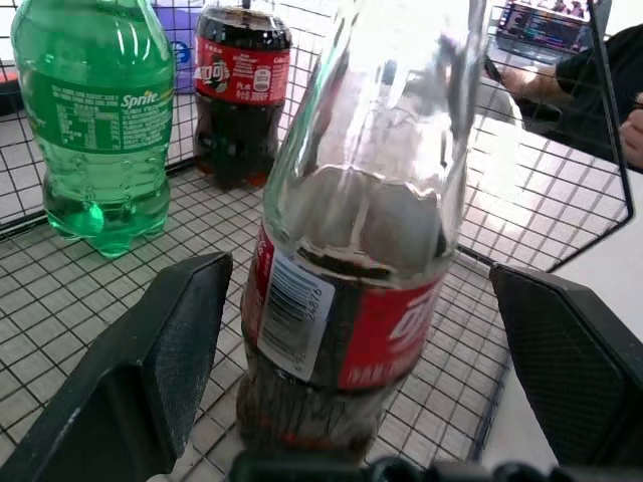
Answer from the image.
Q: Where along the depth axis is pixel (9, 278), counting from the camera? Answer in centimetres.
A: around 20.2 centimetres
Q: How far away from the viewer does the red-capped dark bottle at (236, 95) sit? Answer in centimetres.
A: around 24.3 centimetres
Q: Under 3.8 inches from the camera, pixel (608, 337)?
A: yes
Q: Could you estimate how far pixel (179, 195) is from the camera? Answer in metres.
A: around 0.279 metres
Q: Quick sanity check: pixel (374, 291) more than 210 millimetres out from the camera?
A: no
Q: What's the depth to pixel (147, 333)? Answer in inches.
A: around 2.5 inches
